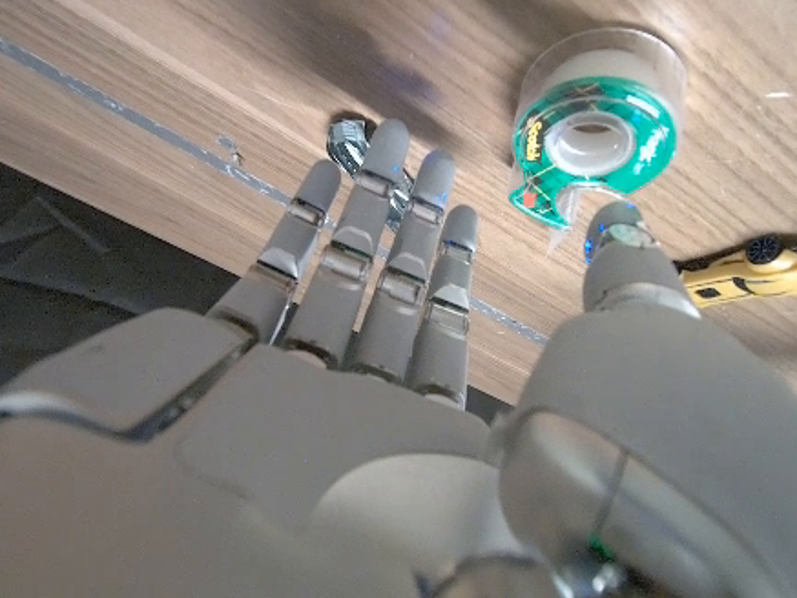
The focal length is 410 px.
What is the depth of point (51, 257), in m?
0.48
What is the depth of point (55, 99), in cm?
29.1
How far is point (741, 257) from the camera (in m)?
0.20
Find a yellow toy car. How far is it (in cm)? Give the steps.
Position in the image: (754, 268)
Opposite edges: (752, 238), (760, 296)
Span in the image = √((760 - 752)² + (296 - 238)²) = 59 px
Actual span ≈ 2.7 cm
Distance = focal length × actual span / span in the image = 410 × 2.7 / 59 = 18.8 cm
